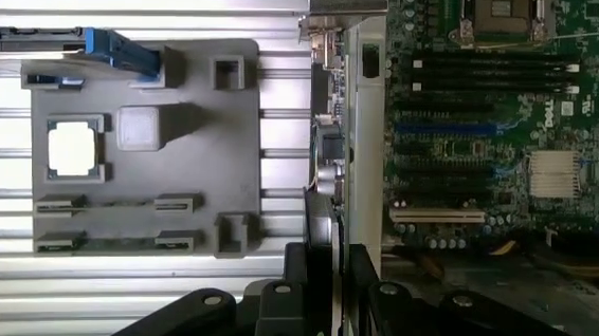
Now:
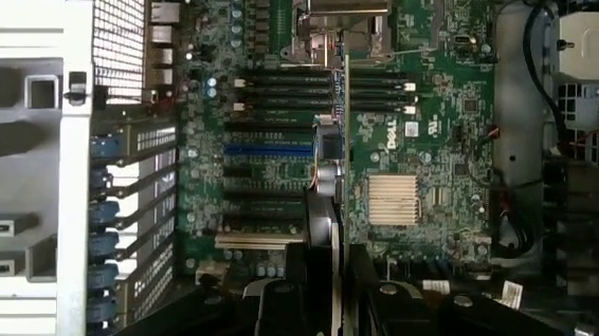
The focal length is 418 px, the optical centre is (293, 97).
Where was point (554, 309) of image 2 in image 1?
out of view
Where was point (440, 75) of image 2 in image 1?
[593, 58]
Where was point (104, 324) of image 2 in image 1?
hidden
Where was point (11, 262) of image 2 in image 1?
[189, 239]
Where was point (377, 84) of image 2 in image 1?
[536, 66]
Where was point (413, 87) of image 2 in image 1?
[576, 68]
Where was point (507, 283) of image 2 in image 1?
out of view
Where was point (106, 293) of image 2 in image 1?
hidden
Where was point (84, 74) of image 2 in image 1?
[377, 47]
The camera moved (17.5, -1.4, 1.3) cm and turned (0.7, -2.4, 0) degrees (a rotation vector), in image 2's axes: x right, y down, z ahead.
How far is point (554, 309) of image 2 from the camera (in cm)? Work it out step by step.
Match in image 1: out of view, so can't triangulate
Depth ~ 31.5 cm
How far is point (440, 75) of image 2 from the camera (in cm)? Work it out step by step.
Match in image 1: (593, 58)
Lens distortion: small
Without the rotation = (593, 58) rotated by (-0.7, 2.4, 0) degrees = (620, 62)
Disparity in x = 620 - 440 = 180 px
Pixels from centre = 620 - 293 = 327 px
Depth = (focal length * move right - pixels from centre * move ahead) / disparity = (418 * 17.5 - 327 * 1.3) / 180 = (7315 - 425.1) / 180 = 6889.9 / 180 = 38.3 cm
